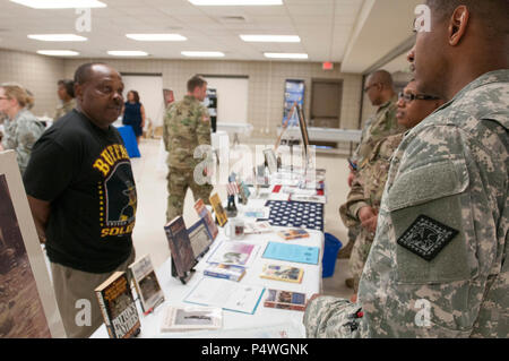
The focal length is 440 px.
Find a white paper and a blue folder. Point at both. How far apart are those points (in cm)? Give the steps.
White paper: pixel (226, 294), depth: about 150.2 cm
Blue folder: pixel (292, 252), depth: about 182.2 cm
Offset in the image plane: about 27.0 cm
Depth offset = 182.2 - 150.2 = 32.0 cm
Distance = sqrt(offset in the image plane^2 + depth offset^2) = sqrt(27.0^2 + 32.0^2) = 41.9 cm
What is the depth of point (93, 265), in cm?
158.6
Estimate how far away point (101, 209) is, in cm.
156.0
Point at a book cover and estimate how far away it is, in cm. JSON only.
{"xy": [118, 307], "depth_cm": 123.4}
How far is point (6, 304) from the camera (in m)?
0.78
